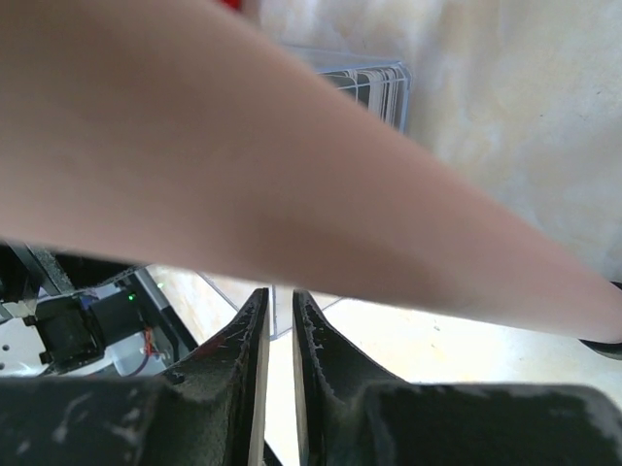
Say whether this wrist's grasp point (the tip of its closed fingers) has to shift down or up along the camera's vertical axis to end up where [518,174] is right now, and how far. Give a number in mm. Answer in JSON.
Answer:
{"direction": "up", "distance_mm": 40}

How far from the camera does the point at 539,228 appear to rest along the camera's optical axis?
133 millimetres

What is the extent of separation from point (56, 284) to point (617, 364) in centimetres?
18.7

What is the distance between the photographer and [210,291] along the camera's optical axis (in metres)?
0.373

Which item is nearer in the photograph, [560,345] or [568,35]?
[568,35]

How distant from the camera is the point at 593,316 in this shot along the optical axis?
0.283 feet

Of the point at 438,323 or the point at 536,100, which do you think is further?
the point at 438,323

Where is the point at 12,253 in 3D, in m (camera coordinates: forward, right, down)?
(0.137, -0.101, 0.007)

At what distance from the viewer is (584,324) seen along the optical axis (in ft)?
0.287

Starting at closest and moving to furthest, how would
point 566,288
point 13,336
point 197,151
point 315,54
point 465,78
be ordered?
point 197,151 < point 566,288 < point 465,78 < point 315,54 < point 13,336

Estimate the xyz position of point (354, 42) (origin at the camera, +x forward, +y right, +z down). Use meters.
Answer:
(0.162, 0.016, -0.073)

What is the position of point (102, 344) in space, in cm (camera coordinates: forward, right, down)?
(51.1, -26.1, 13.9)

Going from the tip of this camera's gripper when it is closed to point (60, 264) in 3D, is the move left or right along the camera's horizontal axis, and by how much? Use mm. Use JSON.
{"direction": "left", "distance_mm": 78}

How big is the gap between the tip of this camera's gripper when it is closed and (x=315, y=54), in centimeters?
10.1

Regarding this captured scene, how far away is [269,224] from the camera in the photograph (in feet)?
0.146

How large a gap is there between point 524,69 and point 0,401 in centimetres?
13.7

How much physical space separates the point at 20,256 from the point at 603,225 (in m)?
0.181

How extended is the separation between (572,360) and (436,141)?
0.280 ft

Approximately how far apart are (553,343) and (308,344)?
0.096 meters

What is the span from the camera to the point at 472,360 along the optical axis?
0.171 metres

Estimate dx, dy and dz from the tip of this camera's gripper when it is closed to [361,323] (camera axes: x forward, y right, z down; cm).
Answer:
(7.1, 3.7, 2.6)

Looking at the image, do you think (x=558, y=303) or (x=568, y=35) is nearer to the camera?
(x=558, y=303)

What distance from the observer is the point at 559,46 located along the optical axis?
11.3 centimetres

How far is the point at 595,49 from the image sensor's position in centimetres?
10.7

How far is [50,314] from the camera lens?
478 millimetres

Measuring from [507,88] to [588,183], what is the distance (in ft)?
0.115

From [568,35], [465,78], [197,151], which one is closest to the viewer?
[197,151]
